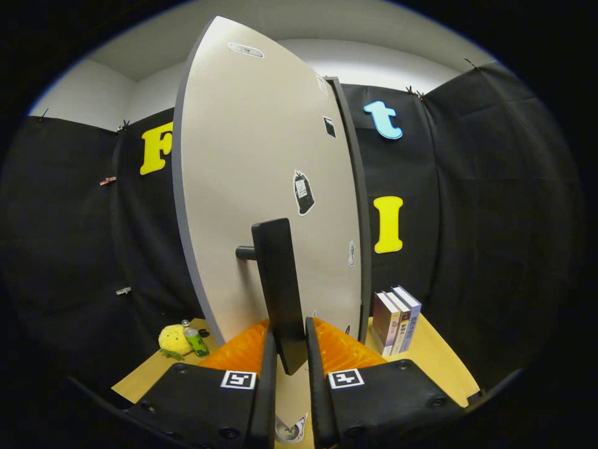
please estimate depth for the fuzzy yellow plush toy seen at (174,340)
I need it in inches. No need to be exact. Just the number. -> 20
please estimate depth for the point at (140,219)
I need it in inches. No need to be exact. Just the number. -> 30
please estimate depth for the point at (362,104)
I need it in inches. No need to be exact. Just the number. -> 32
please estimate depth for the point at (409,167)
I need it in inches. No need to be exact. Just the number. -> 33
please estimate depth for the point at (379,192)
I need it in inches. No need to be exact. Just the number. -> 34
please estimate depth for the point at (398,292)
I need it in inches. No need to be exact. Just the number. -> 20
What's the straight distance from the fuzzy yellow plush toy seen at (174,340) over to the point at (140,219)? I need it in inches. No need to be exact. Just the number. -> 25
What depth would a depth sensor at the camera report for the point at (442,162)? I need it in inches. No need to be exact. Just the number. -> 31
